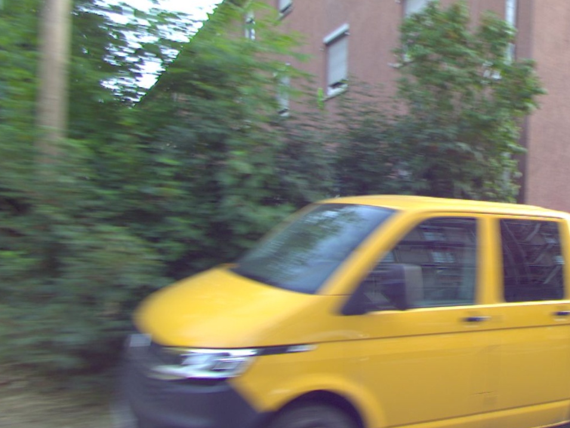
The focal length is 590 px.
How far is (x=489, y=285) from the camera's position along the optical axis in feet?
12.9

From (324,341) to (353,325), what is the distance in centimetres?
22

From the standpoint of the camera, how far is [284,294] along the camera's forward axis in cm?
342

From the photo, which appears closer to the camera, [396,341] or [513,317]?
[396,341]

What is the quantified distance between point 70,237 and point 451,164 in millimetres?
4120

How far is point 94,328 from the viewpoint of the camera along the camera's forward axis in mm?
4982

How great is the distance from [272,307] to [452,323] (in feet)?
4.08

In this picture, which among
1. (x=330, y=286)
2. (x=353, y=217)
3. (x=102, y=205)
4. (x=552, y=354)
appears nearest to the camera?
(x=330, y=286)

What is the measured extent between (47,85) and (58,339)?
3003mm

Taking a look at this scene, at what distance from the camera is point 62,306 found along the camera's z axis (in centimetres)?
454

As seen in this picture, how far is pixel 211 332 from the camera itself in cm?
332

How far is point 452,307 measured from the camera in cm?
375

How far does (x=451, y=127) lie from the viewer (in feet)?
22.1

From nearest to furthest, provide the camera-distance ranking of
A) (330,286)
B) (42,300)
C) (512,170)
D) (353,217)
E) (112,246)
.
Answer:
(330,286)
(353,217)
(112,246)
(42,300)
(512,170)

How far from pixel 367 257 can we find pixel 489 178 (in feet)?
14.1

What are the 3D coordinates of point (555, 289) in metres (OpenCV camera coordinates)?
(2.03, 0.54, 4.16)

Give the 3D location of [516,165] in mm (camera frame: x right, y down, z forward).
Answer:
(3270, -678, 7999)

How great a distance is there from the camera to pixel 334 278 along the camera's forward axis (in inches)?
137

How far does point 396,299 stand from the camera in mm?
3451

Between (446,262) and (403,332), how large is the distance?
3.14 ft

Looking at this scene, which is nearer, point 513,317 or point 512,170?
point 513,317

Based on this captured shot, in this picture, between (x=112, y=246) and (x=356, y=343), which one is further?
(x=112, y=246)

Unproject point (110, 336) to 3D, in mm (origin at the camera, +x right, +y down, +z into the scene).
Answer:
(-1516, 1053, 5464)
